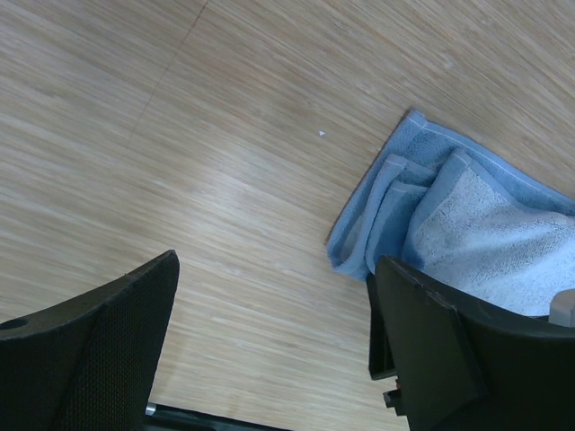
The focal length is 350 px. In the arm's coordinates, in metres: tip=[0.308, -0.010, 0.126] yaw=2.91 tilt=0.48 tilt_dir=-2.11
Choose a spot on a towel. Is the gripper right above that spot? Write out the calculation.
Towel: pixel (440, 204)
Spot straight below the gripper: (256, 178)
Offset right in the image: about 0.146 m
Offset up in the image: about -0.027 m
Image right, in the arm's axes = (cos(yaw), sin(yaw)) = (cos(2.91), sin(2.91)) = (-0.973, 0.230)
Image up, in the arm's axes = (-sin(yaw), cos(yaw)) = (-0.230, -0.973)
Move = offset right * image right + offset up * image up = 0.146 * (-0.973, 0.230) + (-0.027) * (-0.230, -0.973) = (-0.136, 0.060) m
Goal = tip + move = (0.308, -0.010) + (-0.136, 0.060) = (0.172, 0.050) m
Distance to move = sqrt((-0.136)^2 + 0.060^2) = 0.149 m
Lined up (within 0.02 m)? 0.149 >= 0.02, so no
